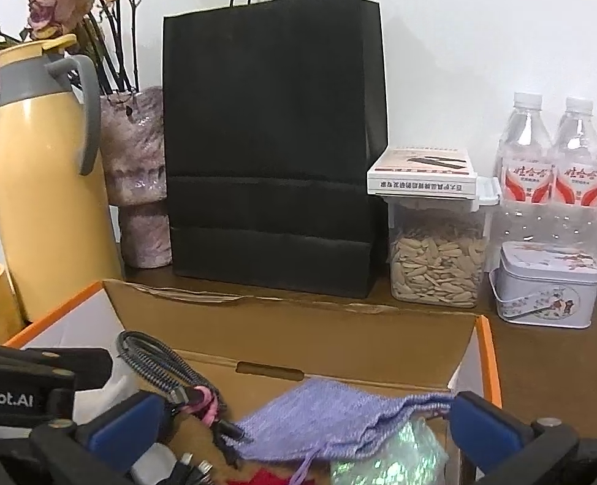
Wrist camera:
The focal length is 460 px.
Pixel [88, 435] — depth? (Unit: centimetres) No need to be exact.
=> The distance between the lens and pixel [88, 435] is 9 centimetres.
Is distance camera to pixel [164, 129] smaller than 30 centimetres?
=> No.
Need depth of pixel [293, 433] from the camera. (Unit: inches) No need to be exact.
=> The depth of pixel [293, 433] is 11 inches.
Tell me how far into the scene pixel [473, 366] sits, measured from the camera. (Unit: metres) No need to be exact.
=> The distance between the lens and pixel [473, 366] is 0.28 metres.
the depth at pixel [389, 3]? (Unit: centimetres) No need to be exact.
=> Looking through the camera, pixel [389, 3] is about 50 centimetres away.
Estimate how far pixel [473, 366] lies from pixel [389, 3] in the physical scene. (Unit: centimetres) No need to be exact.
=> A straight line from pixel [389, 3] to pixel [473, 366] would be 43 centimetres long.
